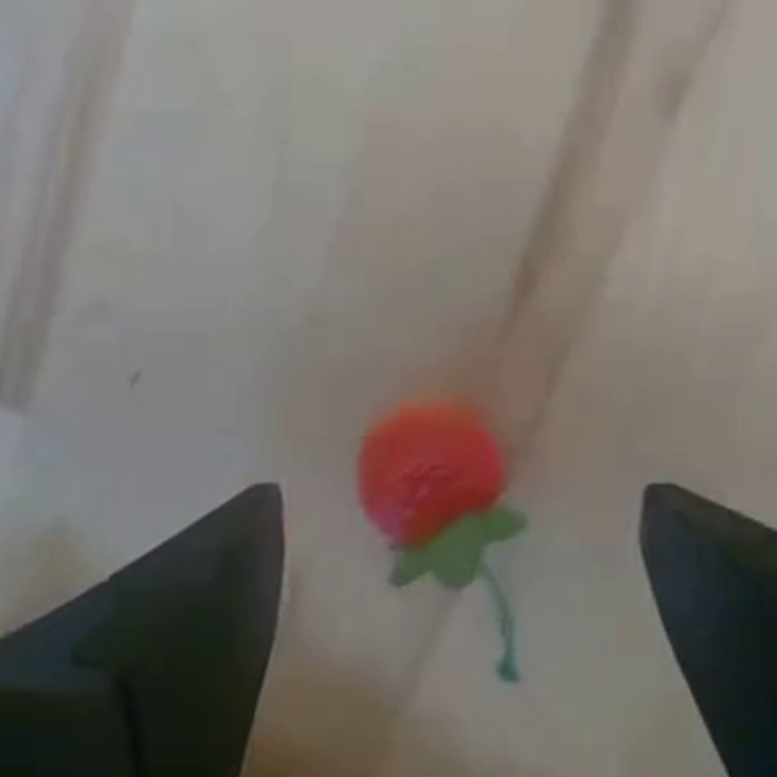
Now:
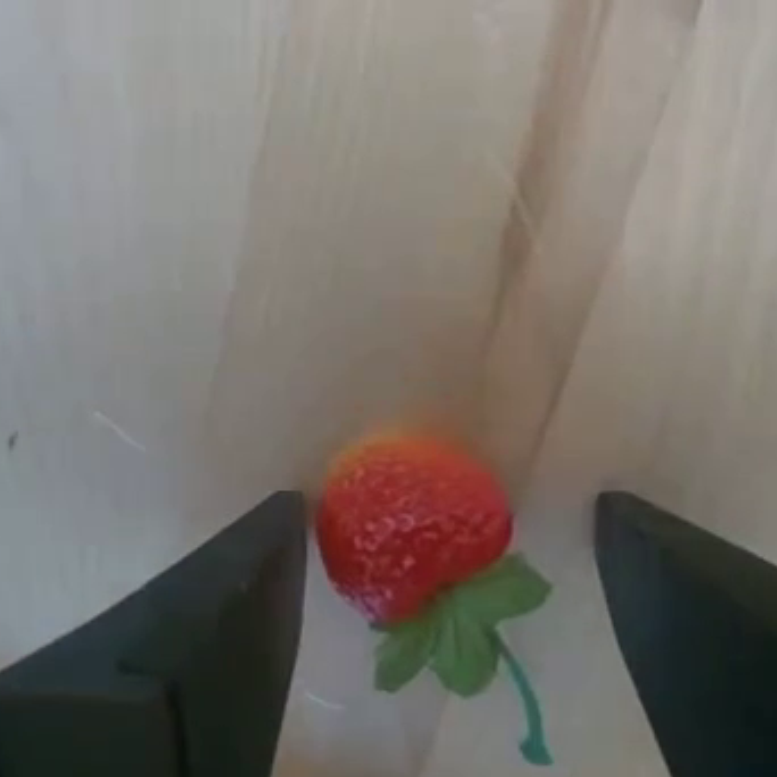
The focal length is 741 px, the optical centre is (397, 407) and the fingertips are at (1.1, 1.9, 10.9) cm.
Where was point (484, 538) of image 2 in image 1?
[482, 482]
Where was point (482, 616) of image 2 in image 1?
[473, 541]
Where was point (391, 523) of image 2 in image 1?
[412, 463]
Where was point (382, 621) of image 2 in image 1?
[398, 535]
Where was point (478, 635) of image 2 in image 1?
[467, 556]
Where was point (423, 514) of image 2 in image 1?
[438, 458]
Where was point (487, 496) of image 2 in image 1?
[488, 451]
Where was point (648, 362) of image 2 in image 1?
[627, 361]
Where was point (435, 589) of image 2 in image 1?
[440, 517]
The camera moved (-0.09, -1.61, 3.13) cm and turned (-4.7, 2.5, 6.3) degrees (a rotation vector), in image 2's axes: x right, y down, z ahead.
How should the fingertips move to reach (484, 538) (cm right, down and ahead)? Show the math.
Same point in image 1: (482, 482)
Lens distortion: small
With the camera's turn undone = (482, 482) rotated by (4.7, -2.5, -6.3) degrees = (453, 413)
Shift in y = 413 - 538 = -125 px
Pixels from centre = 413 - 407 = 6 px
Depth = (focal length * move down - pixels from centre * move ahead) / shift = (741 * (-1.61) - 6 * 3.13) / (-125) = (-1193.01 - 18.78) / (-125) = -1211.79 / (-125) = 9.7 cm
Right of the camera = (x - centre x) * depth / focal length = (484 - 397) * 9.7 / 741 = 1.1 cm
Down from the camera = (y - centre y) * depth / focal length = (538 - 407) * 9.7 / 741 = 1.7 cm
From the fingertips = (right, down, depth) - fingertips = (1.1, 1.7, 9.7) - (1.1, 1.9, 10.9) = (0.0, -0.2, -1.2) cm
If I closed now, would that point be between the fingertips? yes
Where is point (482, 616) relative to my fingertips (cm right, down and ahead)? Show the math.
Same point in image 1: (473, 541)
Lens distortion: small
With the camera's turn undone = (473, 541) rotated by (4.7, -2.5, -6.3) degrees = (451, 472)
Shift in y = 472 - 616 = -144 px
Pixels from centre = 472 - 407 = 65 px
Depth = (focal length * move down - pixels from centre * move ahead) / shift = (741 * (-1.61) - 65 * 3.13) / (-144) = (-1193.01 - 203.45) / (-144) = -1396.46 / (-144) = 9.7 cm
Right of the camera = (x - centre x) * depth / focal length = (482 - 397) * 9.7 / 741 = 1.1 cm
Down from the camera = (y - centre y) * depth / focal length = (616 - 407) * 9.7 / 741 = 2.7 cm
From the fingertips = (right, down, depth) - fingertips = (1.1, 2.7, 9.7) - (1.1, 1.9, 10.9) = (0.0, 0.8, -1.2) cm
If I closed now, would that point be between the fingertips? yes
